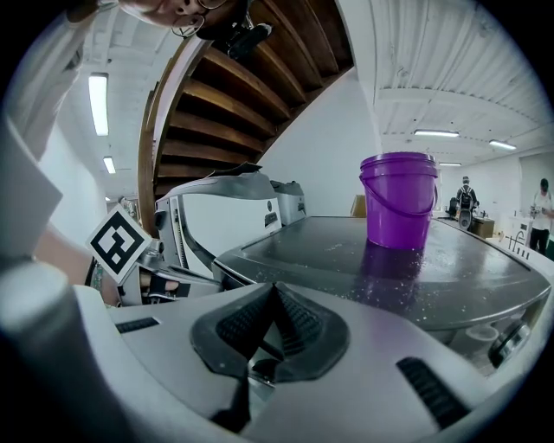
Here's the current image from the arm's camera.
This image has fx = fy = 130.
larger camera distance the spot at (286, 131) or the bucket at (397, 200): spot at (286, 131)
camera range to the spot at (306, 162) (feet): 4.8
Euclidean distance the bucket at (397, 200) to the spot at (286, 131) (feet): 5.5
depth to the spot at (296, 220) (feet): 4.0
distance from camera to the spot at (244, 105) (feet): 3.4
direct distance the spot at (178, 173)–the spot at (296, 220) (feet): 4.4
